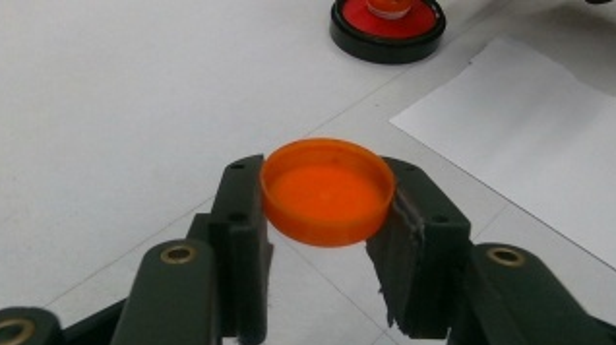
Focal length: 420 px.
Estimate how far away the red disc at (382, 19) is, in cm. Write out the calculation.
Physical size: about 5.2 cm
Edge pixels: (347, 19), (434, 19)
Size in the image = 434 - 347 = 87 px
Distance = focal length * physical size / size in the image = 420 * 5.2 / 87 = 25.1 cm
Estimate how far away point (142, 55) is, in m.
0.246
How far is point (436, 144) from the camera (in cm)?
20.8
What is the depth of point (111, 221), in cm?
17.9
